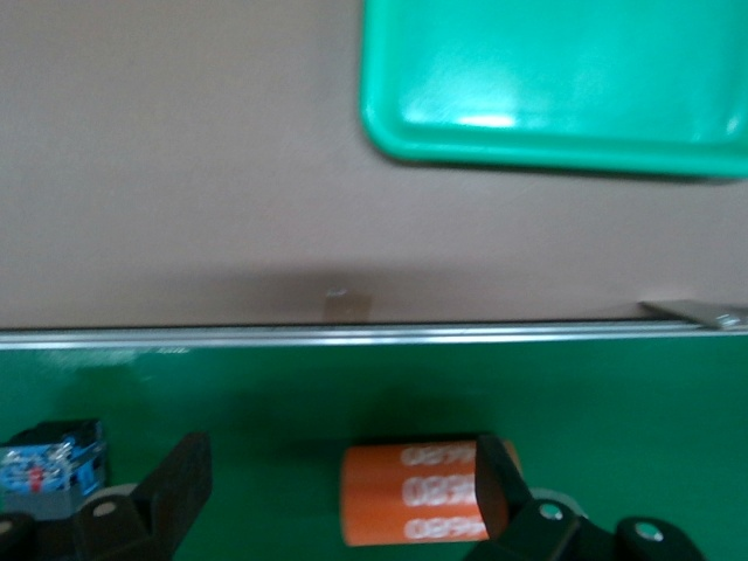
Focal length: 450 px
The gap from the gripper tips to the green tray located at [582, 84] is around 0.248 m.
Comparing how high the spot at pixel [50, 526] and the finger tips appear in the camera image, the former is lower.
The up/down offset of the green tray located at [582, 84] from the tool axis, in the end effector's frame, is 0.165 m up.
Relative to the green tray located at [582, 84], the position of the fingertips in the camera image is lower.
